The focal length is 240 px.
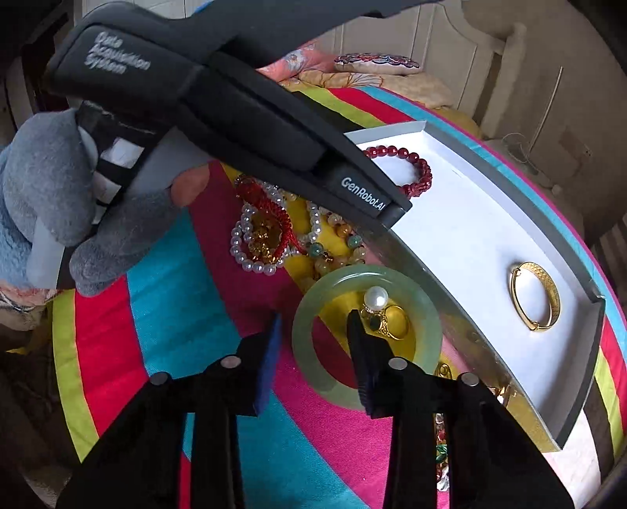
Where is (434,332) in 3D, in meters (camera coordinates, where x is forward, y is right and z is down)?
(0.113, 0.063, 0.039)

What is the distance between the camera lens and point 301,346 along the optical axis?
0.375 feet

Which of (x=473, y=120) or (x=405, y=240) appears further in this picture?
(x=473, y=120)

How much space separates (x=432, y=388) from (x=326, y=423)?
6.5 cm

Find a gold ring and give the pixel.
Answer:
(398, 327)

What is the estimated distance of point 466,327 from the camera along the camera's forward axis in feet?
0.342

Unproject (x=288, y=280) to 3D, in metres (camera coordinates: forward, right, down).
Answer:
(0.145, -0.016, 0.013)

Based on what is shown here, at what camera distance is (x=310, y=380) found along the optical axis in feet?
0.346

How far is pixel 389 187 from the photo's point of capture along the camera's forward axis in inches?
2.98

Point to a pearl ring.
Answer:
(375,298)

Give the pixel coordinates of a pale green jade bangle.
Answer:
[353, 276]

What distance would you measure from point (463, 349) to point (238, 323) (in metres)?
0.131

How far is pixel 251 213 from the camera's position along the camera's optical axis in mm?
162

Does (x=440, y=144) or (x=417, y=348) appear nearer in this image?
(x=417, y=348)

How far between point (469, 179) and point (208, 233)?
25.8 centimetres

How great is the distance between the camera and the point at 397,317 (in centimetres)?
13.3

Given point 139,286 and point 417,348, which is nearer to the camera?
point 417,348

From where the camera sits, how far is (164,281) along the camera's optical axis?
0.141 meters

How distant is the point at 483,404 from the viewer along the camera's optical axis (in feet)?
0.160

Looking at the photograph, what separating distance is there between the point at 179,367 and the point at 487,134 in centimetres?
115.8
